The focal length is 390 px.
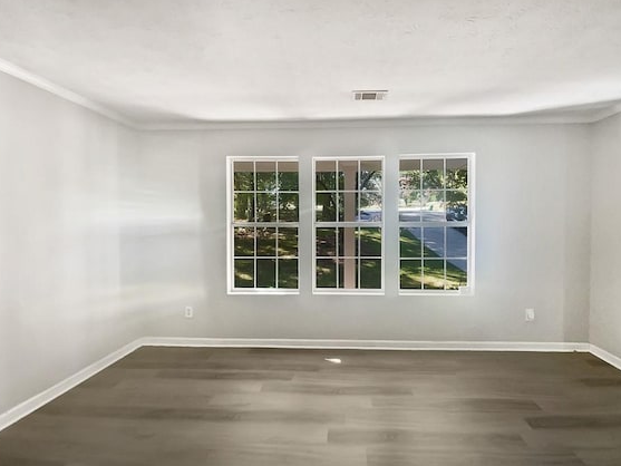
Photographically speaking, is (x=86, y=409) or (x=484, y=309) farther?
(x=484, y=309)

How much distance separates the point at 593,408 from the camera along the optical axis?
2856mm

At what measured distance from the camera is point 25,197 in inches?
114

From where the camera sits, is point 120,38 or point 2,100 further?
point 2,100

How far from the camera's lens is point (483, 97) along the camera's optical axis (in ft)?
10.9

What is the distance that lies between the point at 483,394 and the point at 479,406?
0.23m

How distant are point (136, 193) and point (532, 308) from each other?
4.49 metres

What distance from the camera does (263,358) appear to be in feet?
13.1

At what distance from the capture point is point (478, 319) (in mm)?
4167

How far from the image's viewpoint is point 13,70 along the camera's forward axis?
278 centimetres

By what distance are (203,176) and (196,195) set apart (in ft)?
0.74

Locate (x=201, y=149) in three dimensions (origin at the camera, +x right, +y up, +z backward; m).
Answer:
(-1.21, 0.93, -4.40)

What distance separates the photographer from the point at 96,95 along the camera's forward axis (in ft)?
11.1

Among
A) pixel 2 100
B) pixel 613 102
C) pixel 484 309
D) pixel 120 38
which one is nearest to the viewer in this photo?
pixel 120 38

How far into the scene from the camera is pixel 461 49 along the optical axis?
92.7 inches

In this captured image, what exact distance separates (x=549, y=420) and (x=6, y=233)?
157 inches

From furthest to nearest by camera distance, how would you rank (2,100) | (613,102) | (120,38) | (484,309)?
(484,309)
(613,102)
(2,100)
(120,38)

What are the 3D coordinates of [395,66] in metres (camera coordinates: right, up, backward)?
(0.57, 1.12, -2.62)

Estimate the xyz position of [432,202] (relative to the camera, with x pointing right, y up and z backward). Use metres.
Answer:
(1.38, 0.35, -4.38)

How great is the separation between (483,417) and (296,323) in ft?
7.08

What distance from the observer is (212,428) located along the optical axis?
2678 mm

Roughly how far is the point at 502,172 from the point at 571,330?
1847 millimetres

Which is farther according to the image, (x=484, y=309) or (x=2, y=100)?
(x=484, y=309)
